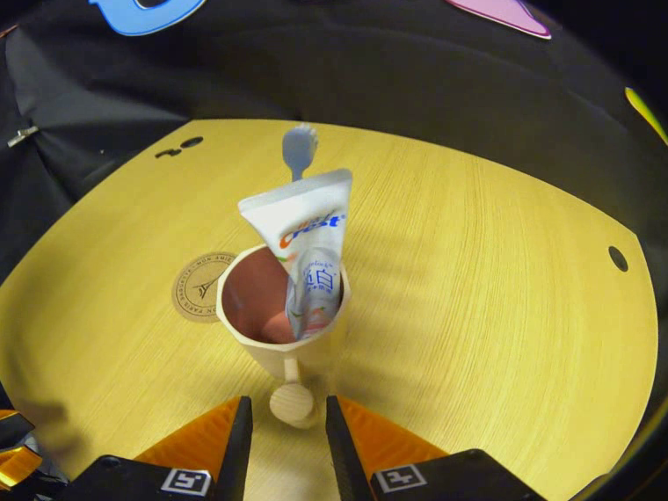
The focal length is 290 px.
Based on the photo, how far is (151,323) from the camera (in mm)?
235

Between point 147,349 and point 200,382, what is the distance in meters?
0.073

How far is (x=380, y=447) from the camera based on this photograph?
84 millimetres

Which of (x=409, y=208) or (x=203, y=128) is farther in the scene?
(x=203, y=128)

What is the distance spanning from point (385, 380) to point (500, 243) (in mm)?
225

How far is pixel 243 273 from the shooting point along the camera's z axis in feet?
0.569

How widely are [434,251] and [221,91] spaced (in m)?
0.525

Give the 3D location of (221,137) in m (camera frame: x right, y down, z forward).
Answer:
(-0.206, -0.257, 0.485)

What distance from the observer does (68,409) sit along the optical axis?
153 mm

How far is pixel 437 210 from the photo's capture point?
33.2 centimetres

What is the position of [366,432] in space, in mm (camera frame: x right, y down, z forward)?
(18, 87, 98)

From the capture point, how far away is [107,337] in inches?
8.63

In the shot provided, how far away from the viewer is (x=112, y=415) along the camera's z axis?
162 millimetres

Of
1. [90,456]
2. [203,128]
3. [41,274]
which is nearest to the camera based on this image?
[90,456]

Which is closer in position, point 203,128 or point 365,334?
point 365,334

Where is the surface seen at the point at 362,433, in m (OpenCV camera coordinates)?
(0.016, 0.086, 0.097)

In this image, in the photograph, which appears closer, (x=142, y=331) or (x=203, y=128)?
(x=142, y=331)

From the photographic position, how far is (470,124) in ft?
1.227

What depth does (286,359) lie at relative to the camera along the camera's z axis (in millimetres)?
137

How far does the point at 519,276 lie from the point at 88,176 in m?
1.036

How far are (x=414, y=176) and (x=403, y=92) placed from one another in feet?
0.525

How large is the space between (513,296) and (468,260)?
68 millimetres

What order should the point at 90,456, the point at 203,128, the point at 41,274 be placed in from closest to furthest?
the point at 90,456 → the point at 41,274 → the point at 203,128
